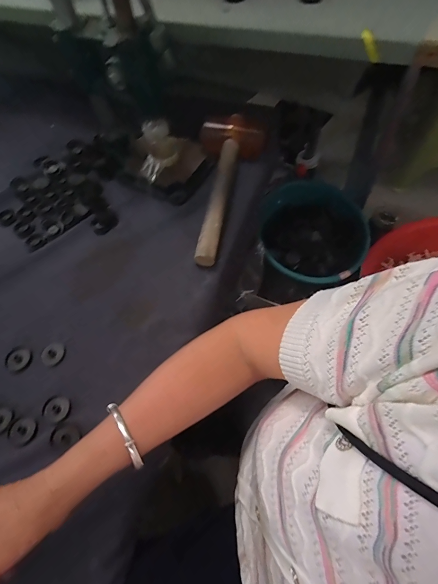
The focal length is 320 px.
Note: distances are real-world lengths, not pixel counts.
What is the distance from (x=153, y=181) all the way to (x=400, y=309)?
454 millimetres

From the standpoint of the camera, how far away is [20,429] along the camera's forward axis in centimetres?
38.2

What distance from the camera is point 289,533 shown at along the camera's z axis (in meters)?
0.221

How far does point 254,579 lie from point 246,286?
0.534m

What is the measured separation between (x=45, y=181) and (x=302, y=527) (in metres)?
0.646

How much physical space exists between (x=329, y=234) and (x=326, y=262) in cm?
7.3

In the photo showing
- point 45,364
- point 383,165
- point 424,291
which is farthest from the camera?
point 383,165

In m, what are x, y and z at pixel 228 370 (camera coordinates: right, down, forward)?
(0.009, 0.074, 0.301)

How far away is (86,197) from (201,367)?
0.418 meters

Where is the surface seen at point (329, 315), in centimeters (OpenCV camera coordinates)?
(7.8, 1.7, 22.6)

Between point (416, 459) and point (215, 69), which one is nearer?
point (416, 459)

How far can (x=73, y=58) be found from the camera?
47.7 centimetres

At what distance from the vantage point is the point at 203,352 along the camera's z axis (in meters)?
0.303

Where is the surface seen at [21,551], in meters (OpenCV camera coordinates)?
(-0.146, 0.193, 0.238)

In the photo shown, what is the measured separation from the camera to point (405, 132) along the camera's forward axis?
120.1 cm

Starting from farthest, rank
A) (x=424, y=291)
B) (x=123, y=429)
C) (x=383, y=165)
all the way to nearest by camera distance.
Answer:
(x=383, y=165), (x=123, y=429), (x=424, y=291)

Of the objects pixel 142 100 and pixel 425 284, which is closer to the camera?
pixel 425 284

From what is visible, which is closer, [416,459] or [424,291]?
[416,459]

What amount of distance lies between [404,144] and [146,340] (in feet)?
4.320

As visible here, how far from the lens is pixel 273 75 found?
64.7 centimetres

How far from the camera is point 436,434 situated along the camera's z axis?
0.144 metres

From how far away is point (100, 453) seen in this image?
0.295 meters

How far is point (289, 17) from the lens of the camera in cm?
51.1
